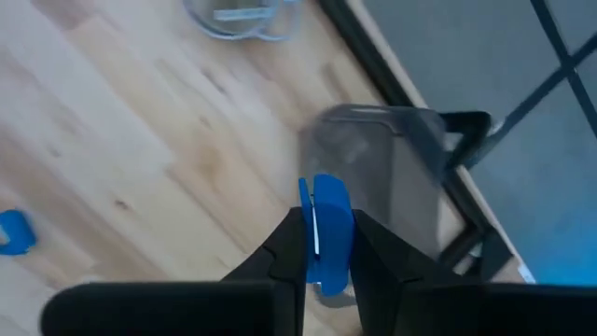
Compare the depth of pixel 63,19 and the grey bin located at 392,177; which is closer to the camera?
Pixel 63,19
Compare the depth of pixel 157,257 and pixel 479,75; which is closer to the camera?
Pixel 157,257
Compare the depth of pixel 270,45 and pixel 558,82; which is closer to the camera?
Pixel 270,45
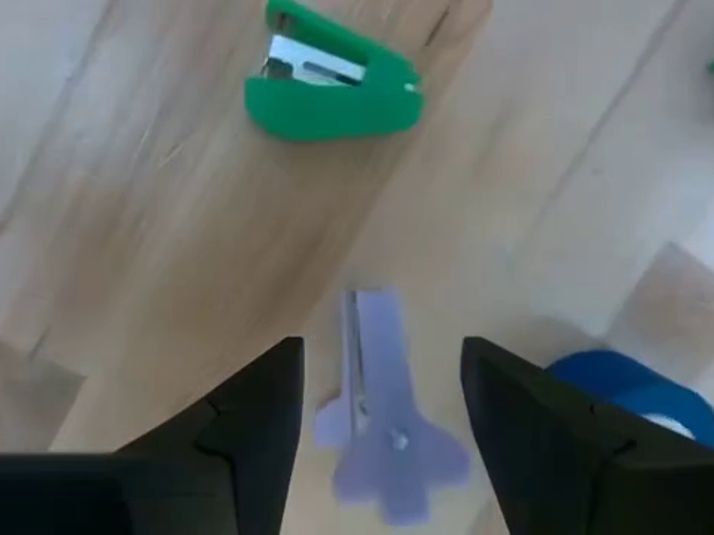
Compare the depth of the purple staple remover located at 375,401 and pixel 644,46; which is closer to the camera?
The purple staple remover located at 375,401
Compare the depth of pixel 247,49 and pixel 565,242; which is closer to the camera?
Pixel 247,49
